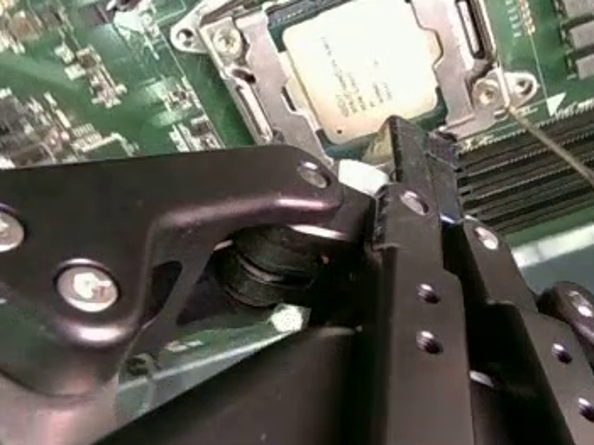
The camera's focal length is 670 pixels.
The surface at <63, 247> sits 77 millimeters from the camera.
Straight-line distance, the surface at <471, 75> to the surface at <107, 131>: 122 millimeters.
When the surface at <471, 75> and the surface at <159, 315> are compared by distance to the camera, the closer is the surface at <159, 315>.
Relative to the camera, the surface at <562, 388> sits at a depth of 84 millimeters.
